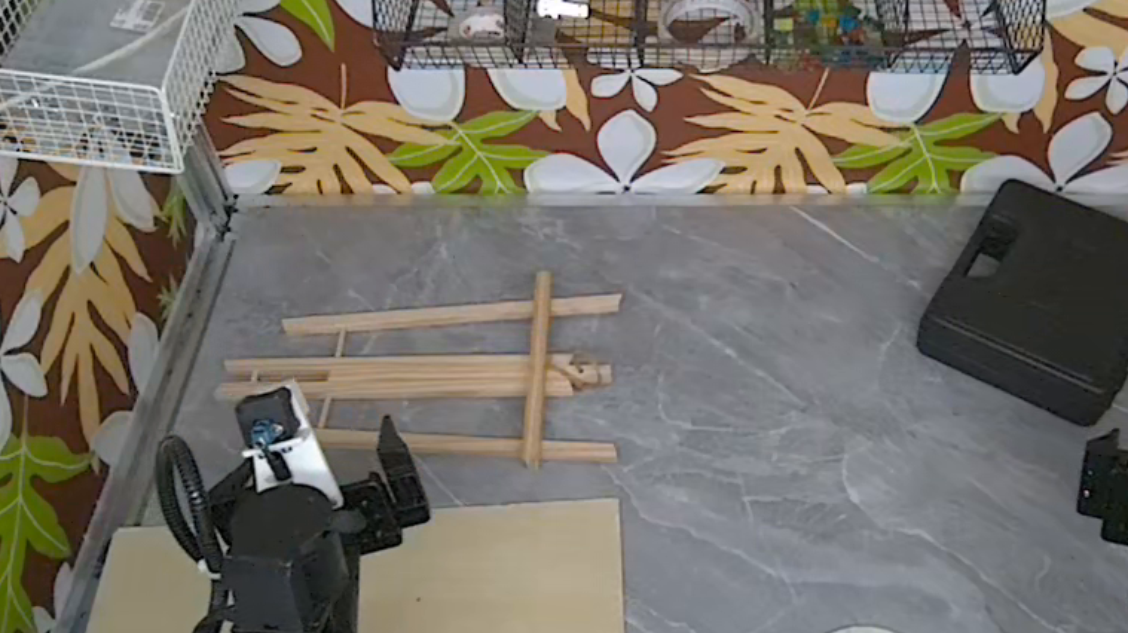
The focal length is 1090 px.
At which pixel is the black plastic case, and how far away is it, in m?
(1051, 286), 1.107 m
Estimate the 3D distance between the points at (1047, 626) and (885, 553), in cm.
14.6
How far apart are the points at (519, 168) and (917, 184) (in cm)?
45.9
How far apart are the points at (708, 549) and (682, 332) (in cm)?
25.0
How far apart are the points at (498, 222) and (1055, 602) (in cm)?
69.1
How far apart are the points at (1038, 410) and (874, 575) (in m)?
0.243
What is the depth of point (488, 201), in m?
1.269
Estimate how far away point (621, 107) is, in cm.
117.8
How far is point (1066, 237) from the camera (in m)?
1.137
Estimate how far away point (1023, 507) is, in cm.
99.9
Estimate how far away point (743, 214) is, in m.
1.229
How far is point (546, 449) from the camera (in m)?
1.012
